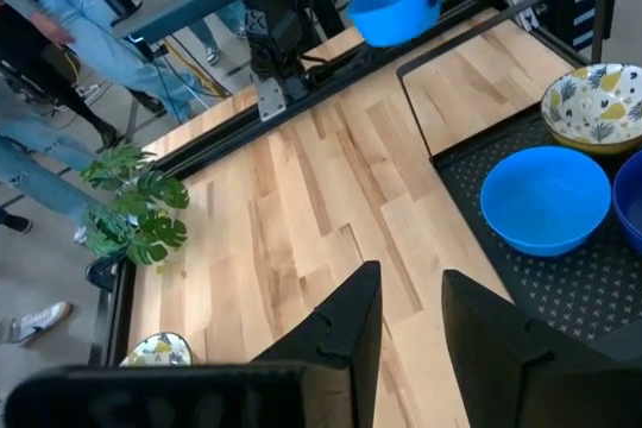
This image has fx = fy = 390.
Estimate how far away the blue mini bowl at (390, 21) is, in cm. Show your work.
Physical span ≈ 9.0 cm
Edge pixels: (354, 23), (433, 23)
Span in pixels = 433 - 354 = 79 px
Distance from the camera = focal length * physical span / span in pixels = 390 * 9.0 / 79 = 44.4 cm
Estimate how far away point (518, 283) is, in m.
0.388
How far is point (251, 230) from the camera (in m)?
0.572
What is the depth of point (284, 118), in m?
0.687
